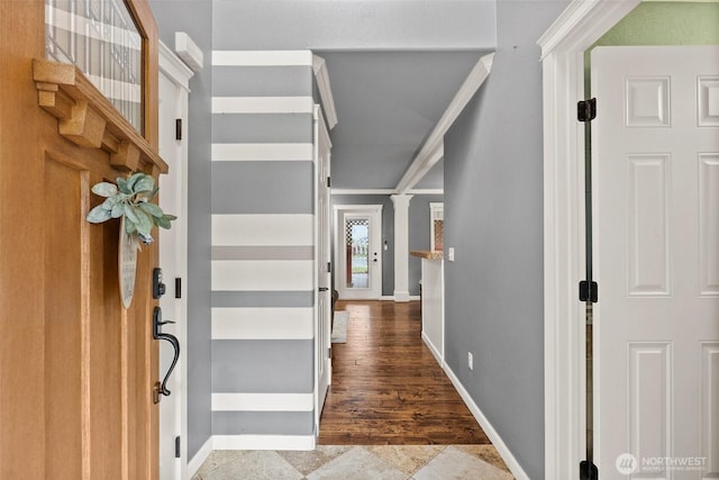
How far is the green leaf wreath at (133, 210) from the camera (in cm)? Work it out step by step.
Edges: (85, 218), (177, 218)
Actual size ≈ 18.7 cm
Apparent size = 177 - 85 = 92 px
Focal length ≈ 340 px
Depth = focal length * actual size / apparent size = 340 * 18.7 / 92 = 69.1 cm
